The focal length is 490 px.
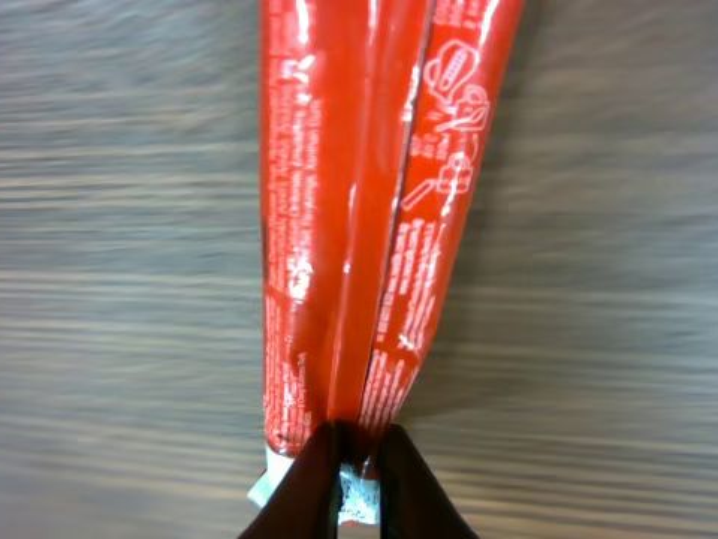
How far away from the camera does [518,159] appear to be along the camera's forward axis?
69 mm

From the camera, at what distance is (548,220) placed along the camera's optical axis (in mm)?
73

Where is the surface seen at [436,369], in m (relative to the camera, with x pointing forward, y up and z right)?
(0.094, -0.019, 0.015)

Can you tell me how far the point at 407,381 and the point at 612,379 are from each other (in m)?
0.038

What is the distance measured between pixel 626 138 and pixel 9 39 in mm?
90

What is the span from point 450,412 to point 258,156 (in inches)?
2.49

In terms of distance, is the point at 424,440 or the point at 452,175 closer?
the point at 452,175

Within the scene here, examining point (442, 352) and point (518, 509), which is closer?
point (442, 352)

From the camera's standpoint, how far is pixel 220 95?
0.071 meters

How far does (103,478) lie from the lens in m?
0.139

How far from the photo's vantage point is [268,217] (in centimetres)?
7.5

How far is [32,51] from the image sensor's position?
7.2 centimetres

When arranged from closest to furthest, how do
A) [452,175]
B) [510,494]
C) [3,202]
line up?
[452,175] → [3,202] → [510,494]

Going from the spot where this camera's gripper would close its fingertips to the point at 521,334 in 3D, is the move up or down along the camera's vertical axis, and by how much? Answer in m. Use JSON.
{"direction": "up", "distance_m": 0.023}

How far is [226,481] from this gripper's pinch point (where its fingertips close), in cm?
5.3

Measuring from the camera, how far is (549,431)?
0.098 metres

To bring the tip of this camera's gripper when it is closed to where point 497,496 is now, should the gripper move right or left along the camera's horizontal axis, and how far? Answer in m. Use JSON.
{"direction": "right", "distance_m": 0.032}

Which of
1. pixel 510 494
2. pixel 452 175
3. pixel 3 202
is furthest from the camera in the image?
pixel 510 494

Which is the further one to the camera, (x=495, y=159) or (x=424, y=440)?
(x=424, y=440)

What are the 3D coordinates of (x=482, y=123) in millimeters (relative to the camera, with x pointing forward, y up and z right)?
(63, 19, 16)

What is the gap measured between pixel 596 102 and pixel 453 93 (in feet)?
0.064

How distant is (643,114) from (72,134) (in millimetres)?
86

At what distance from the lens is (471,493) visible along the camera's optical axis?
0.372ft

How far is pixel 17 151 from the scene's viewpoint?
0.083 meters

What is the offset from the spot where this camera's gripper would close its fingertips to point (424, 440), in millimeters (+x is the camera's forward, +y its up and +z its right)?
(11, -3, 14)

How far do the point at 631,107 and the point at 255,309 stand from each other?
7.0 cm

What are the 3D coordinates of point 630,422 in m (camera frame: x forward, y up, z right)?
(0.093, -0.030, 0.052)
